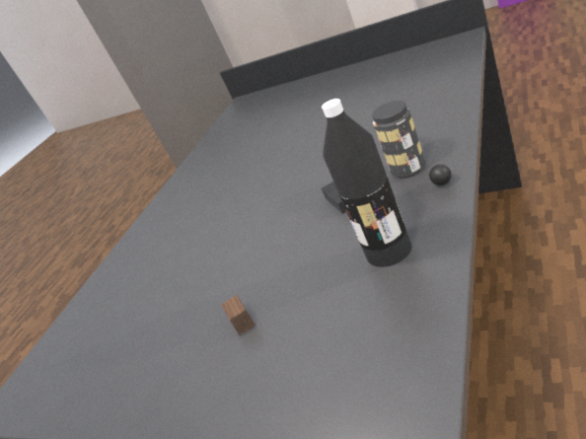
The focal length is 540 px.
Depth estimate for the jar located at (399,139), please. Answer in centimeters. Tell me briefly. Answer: Approximately 113.5 cm.
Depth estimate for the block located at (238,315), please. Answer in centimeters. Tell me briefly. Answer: Approximately 96.9 cm.
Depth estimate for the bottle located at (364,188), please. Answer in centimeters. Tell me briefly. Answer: Approximately 89.1 cm.
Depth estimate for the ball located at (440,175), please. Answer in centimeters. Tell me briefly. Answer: Approximately 108.6 cm.
